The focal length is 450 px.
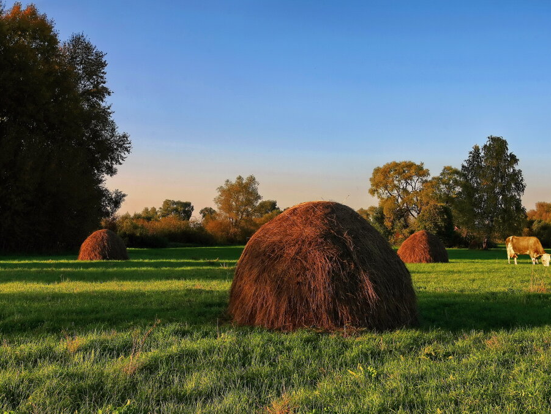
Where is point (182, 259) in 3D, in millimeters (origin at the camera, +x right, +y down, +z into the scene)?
(-5617, 3147, 27562)

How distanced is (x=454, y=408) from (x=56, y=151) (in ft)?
114

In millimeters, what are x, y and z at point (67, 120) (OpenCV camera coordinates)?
(-15704, -6537, 34977)

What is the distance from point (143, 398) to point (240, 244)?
5884 centimetres

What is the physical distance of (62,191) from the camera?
109 ft

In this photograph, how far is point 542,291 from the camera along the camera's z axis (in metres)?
13.7

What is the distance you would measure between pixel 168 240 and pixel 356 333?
52.4 meters

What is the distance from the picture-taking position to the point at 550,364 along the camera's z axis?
5.85 metres

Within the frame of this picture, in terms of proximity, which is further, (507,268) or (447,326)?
(507,268)

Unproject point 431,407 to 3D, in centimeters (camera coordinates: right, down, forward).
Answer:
(158, 202, 447)

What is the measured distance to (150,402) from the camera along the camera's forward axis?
4742 millimetres

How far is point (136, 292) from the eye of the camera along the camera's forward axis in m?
12.9

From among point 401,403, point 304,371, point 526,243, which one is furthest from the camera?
point 526,243

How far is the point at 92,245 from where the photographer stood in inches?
1035

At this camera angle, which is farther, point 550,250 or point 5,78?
point 550,250

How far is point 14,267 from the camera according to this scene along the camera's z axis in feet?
68.2

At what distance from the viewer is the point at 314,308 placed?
7866mm

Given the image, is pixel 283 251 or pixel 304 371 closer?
pixel 304 371

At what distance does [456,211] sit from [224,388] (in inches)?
2279

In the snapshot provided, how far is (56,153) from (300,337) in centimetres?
3132

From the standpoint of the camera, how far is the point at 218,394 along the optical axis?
16.3ft

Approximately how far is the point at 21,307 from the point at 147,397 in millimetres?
6902

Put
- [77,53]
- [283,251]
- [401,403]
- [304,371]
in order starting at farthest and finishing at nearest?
[77,53] > [283,251] > [304,371] > [401,403]
